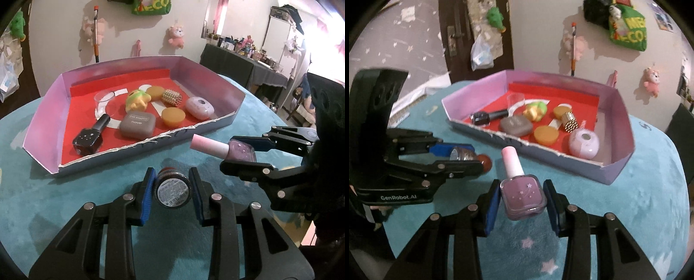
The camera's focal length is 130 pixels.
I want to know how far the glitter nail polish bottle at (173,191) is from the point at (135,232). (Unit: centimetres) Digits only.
6.6
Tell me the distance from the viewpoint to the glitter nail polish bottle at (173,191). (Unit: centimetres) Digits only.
9.7
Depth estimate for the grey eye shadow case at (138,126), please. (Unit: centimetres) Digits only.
17.6
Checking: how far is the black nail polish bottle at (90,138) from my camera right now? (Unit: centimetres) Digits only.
14.5
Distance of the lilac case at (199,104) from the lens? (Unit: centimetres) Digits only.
22.1
